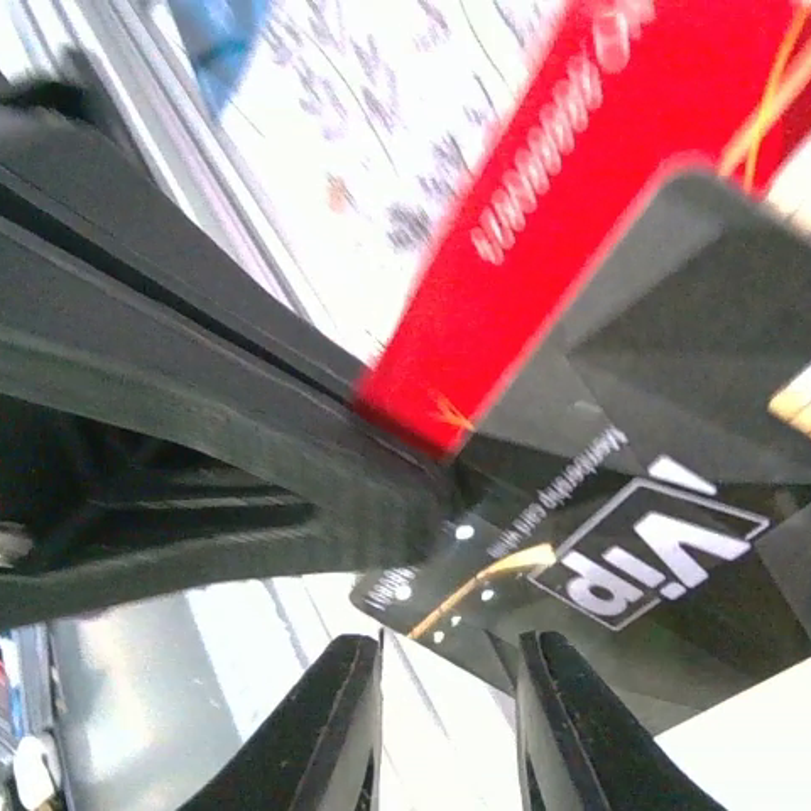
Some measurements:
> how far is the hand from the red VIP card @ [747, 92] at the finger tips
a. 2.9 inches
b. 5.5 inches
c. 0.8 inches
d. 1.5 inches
a
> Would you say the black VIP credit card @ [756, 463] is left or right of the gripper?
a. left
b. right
b
